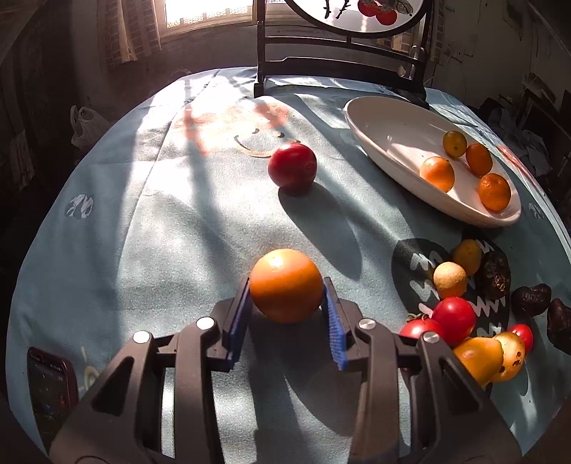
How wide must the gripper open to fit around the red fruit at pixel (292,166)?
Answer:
approximately 4 cm
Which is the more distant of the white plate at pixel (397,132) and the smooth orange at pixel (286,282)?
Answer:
the white plate
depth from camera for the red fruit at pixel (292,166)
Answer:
approximately 16 cm
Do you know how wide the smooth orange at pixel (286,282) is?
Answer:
approximately 4 cm
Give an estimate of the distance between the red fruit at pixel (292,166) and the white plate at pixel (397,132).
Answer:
approximately 19 cm
